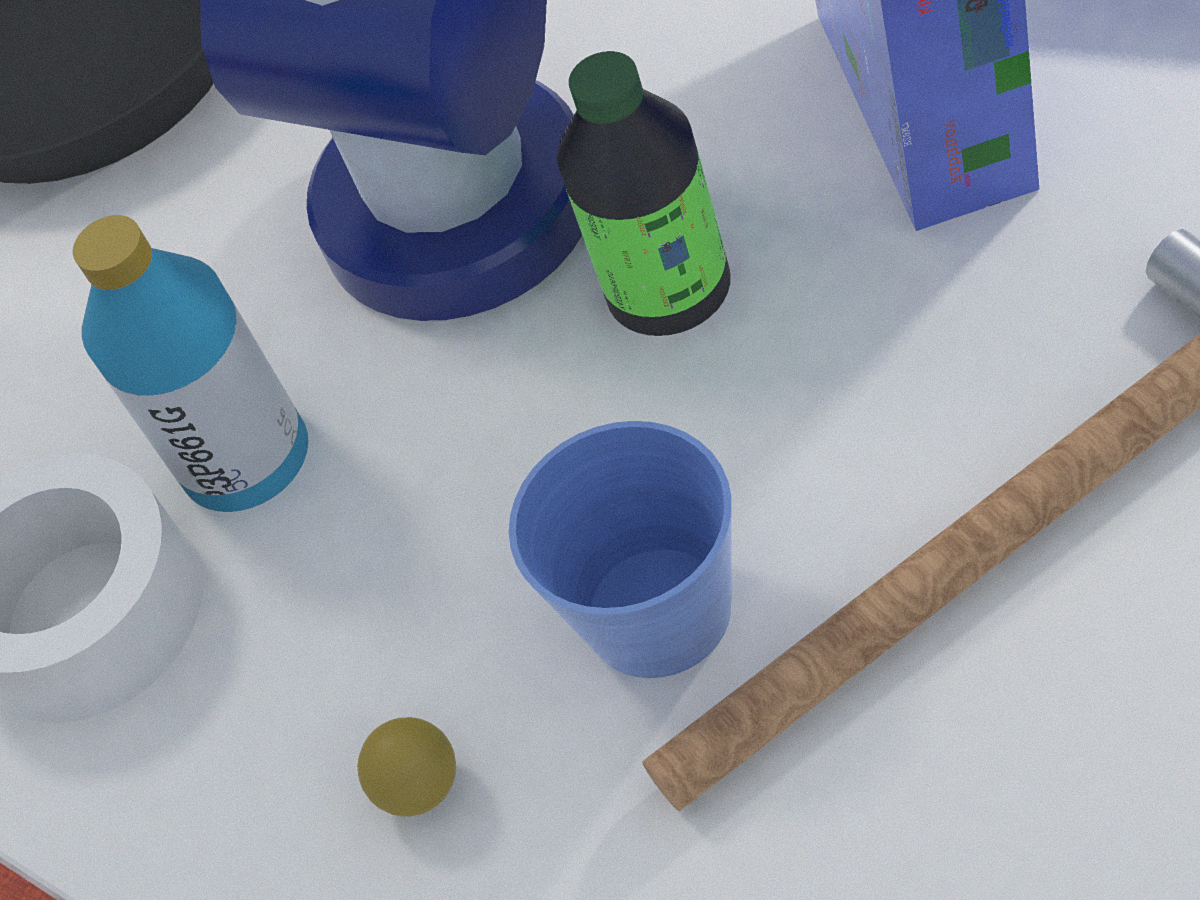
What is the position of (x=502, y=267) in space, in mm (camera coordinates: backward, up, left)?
(-986, 87, 46)

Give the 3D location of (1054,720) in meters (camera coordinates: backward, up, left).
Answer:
(-0.824, -0.108, -0.181)

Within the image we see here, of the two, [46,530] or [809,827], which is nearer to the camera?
[809,827]

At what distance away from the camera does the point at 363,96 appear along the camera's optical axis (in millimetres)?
901

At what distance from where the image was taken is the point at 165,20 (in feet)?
3.873

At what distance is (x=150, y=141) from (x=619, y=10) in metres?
0.265

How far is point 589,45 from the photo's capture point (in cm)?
109.8

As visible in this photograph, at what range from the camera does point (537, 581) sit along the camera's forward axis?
2.693 ft

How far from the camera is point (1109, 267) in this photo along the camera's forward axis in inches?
37.08

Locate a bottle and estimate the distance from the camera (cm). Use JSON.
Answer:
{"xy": [641, 200], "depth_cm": 89.9}

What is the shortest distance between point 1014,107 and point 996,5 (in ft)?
0.212

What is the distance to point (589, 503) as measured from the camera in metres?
0.878

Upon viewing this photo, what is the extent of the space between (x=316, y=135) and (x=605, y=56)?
269 mm

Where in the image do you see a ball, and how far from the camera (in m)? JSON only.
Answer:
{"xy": [406, 766], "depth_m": 0.834}

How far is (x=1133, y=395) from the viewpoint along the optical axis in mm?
871

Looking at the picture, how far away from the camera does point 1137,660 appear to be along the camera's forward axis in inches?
32.68

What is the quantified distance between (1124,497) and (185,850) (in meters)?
0.425

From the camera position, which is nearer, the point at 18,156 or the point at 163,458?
the point at 163,458

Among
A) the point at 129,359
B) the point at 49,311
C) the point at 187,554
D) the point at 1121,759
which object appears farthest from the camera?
the point at 49,311
